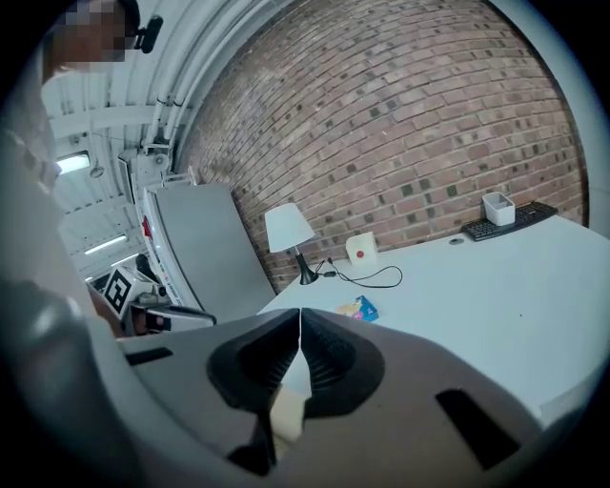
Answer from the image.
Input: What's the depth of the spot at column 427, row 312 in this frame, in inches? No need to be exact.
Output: 9 in.
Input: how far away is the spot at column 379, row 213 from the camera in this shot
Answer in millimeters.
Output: 585 mm.
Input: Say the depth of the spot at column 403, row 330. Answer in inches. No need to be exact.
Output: 9 in.
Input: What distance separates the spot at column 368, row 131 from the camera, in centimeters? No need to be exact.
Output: 49 cm.
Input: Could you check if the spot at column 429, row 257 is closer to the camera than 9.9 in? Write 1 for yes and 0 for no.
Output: 0
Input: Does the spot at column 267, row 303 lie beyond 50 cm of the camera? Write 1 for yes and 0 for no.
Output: 1
